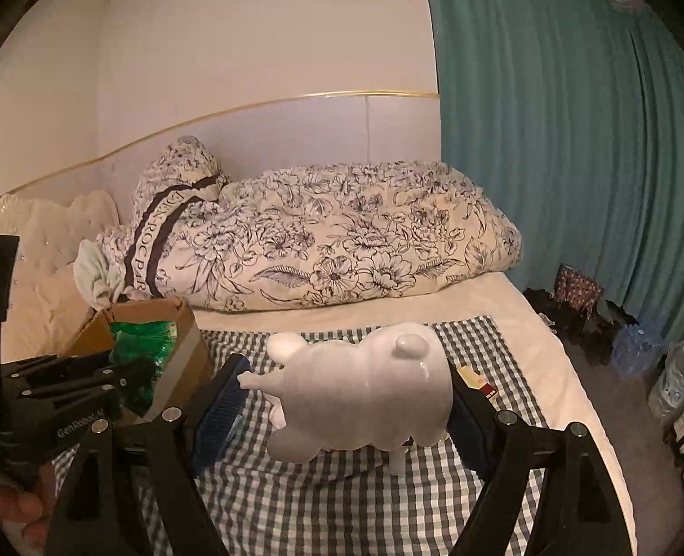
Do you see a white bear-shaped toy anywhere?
Yes
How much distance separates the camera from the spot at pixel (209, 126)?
About 1124 millimeters
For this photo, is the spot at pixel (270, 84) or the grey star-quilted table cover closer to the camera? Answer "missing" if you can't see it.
missing
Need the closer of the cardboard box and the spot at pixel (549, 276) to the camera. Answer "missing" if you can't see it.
The cardboard box
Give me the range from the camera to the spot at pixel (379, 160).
About 1163 millimeters
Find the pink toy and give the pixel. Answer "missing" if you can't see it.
missing
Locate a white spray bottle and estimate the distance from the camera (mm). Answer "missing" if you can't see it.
missing
